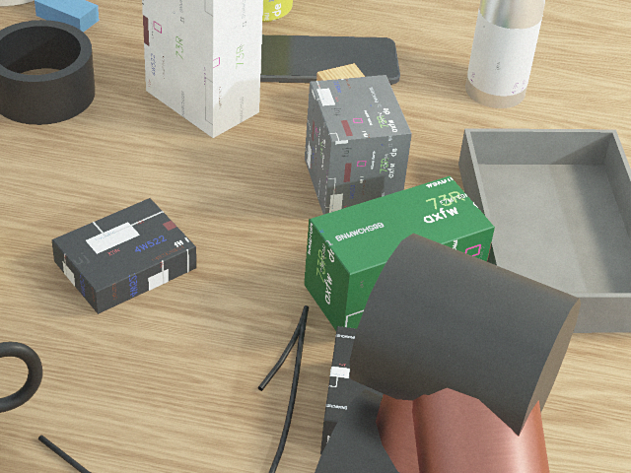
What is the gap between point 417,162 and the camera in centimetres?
110.8

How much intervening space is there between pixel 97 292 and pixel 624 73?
23.19 inches

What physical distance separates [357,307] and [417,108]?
0.30 meters

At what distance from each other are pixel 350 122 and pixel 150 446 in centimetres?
31.2

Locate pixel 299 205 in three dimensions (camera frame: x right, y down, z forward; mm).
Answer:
(-14, -26, 1057)

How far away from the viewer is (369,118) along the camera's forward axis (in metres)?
1.01

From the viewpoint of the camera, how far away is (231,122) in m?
1.12

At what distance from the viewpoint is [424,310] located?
592 millimetres

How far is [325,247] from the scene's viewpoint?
36.40 inches

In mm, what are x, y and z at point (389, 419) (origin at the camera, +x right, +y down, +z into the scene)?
(37, 92, 622)

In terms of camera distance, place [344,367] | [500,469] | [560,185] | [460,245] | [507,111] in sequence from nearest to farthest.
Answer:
[500,469]
[344,367]
[460,245]
[560,185]
[507,111]

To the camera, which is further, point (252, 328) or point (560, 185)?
point (560, 185)

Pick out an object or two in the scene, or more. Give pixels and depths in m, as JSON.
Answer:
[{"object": "phone", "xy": [325, 55], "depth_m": 1.205}]

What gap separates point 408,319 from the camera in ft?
1.95

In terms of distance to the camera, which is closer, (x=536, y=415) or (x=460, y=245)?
(x=536, y=415)

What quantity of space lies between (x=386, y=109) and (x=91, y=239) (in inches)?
10.32

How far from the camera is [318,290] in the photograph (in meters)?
0.96

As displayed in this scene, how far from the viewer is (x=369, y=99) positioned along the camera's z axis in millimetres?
1029
